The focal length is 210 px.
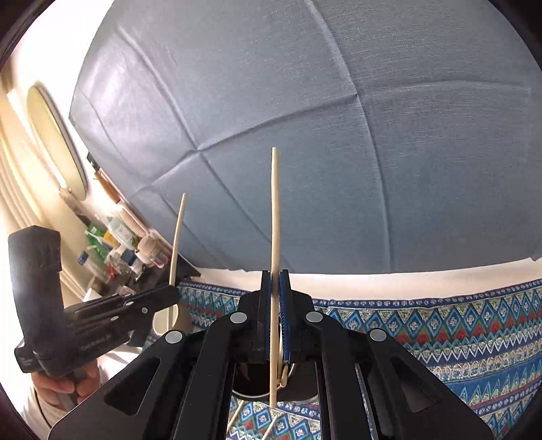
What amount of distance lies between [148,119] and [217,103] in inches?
5.26

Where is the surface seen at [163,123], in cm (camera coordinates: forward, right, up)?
(24.0, -15.0, 14.3)

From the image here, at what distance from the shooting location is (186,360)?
6.2 cm

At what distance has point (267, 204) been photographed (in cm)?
29.2

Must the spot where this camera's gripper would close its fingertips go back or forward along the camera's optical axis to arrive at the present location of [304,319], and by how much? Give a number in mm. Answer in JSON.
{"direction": "back", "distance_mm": 49}

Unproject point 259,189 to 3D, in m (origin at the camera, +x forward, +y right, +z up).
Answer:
(0.274, -0.014, 0.049)

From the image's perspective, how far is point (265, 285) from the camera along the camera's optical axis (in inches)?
4.26

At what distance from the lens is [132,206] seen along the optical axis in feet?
1.608

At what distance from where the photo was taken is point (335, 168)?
0.210m

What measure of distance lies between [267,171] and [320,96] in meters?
0.113

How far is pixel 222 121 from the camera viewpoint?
0.212m

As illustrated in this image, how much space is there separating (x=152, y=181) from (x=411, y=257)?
47.9 cm

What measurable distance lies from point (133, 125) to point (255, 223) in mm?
268

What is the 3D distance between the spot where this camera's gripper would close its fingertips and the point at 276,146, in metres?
0.149

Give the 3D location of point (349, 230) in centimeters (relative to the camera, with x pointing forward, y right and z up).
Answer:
(27.4, 10.9, -0.7)

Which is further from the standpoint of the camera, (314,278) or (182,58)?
(314,278)

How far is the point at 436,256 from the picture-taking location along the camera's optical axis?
0.245m

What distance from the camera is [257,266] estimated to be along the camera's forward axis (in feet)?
1.526

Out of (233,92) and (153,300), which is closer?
(153,300)

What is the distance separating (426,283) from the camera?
0.278 meters

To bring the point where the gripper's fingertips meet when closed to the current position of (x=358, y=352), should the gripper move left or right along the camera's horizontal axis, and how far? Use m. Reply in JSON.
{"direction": "right", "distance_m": 0.033}

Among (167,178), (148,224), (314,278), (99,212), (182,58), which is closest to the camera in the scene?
(182,58)

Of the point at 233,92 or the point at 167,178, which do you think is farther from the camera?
the point at 167,178

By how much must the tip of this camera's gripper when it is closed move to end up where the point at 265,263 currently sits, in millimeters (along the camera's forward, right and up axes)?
(312, -10, -45)

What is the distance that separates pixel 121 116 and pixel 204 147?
0.615ft

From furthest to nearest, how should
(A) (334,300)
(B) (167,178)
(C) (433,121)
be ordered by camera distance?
(A) (334,300), (B) (167,178), (C) (433,121)

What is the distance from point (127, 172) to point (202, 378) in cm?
46.3
